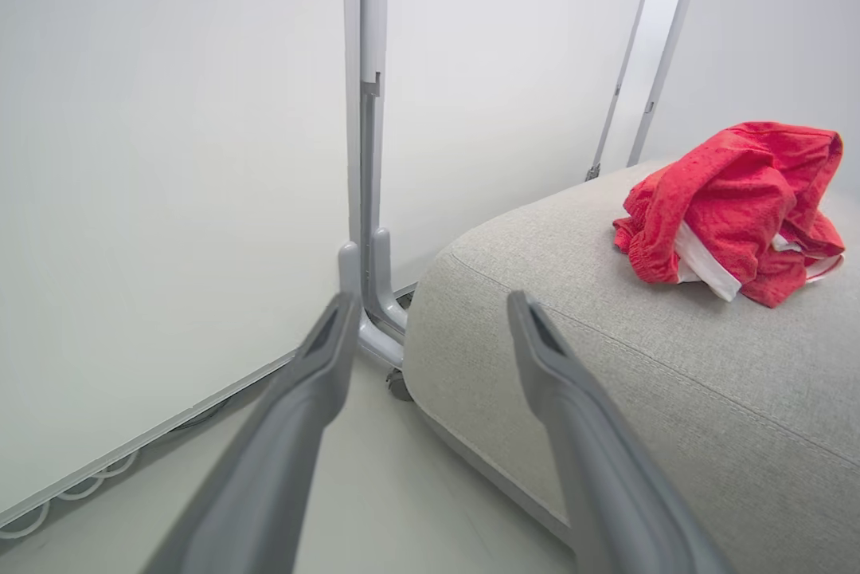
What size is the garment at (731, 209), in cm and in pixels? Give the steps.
Real size ≈ 19.9 cm
Edge pixels: (629, 195), (831, 223)
Size in pixels = √((831 − 629)² + (223 − 195)²) = 204 px
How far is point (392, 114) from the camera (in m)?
0.634
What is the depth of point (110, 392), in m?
0.447
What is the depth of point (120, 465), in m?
0.526
